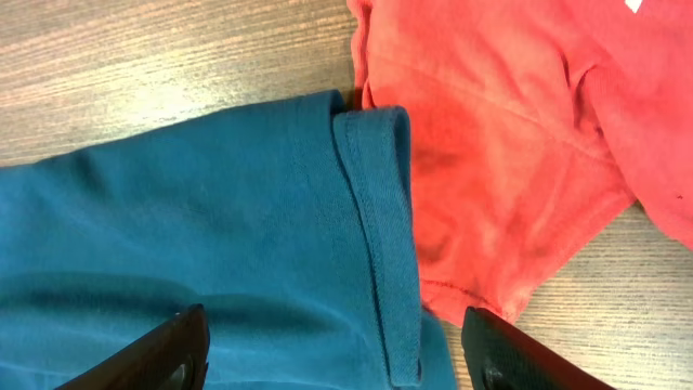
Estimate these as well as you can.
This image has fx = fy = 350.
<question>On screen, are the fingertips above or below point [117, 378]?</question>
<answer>In the picture, the fingertips are above point [117, 378].</answer>
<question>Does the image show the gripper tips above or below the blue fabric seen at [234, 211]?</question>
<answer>The gripper tips appear below the blue fabric seen at [234, 211] in the image.</answer>
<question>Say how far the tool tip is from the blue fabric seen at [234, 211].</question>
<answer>The fingertips are 11.8 centimeters from the blue fabric seen at [234, 211].</answer>
